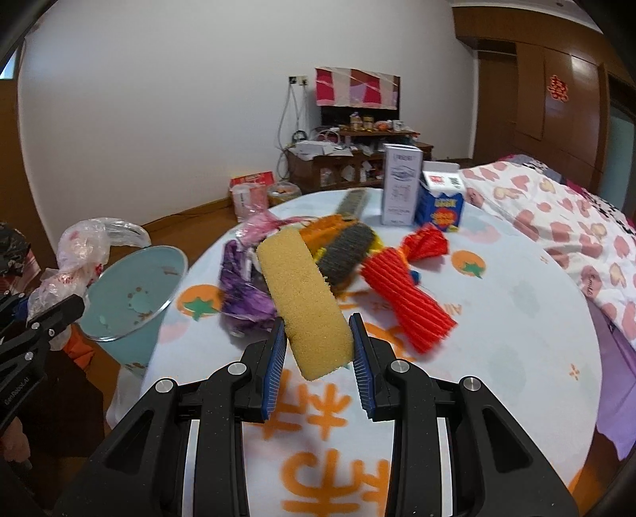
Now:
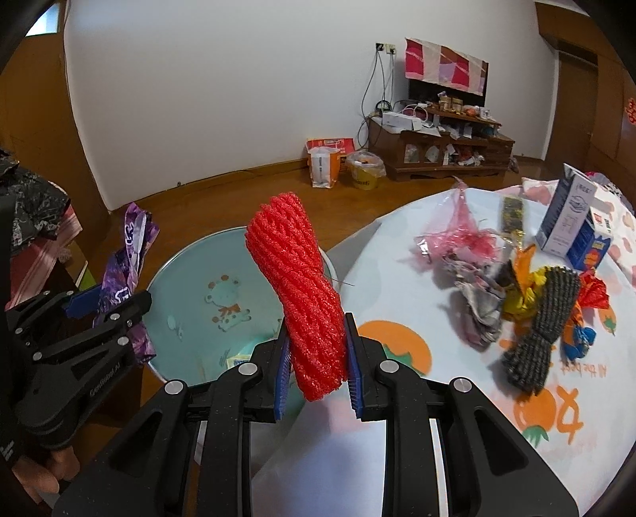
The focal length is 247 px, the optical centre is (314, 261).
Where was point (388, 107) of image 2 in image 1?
[304, 137]
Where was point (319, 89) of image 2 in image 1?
[238, 129]
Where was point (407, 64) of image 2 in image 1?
[318, 92]
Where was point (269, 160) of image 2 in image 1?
[198, 202]
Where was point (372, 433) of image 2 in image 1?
[178, 342]
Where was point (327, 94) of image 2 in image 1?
[245, 132]
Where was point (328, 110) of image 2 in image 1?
[247, 148]
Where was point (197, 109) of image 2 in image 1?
[131, 159]
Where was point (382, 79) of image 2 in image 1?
[295, 111]
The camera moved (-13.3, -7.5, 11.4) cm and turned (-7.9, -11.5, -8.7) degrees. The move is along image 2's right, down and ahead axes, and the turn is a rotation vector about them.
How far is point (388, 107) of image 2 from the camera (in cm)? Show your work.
In image 1: (304, 137)
Lens distortion: too large to triangulate
Depth by eye ≈ 169.6 cm
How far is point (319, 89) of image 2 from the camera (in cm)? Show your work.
In image 1: (238, 129)
Lens distortion: too large to triangulate
Depth by eye ≈ 151.8 cm
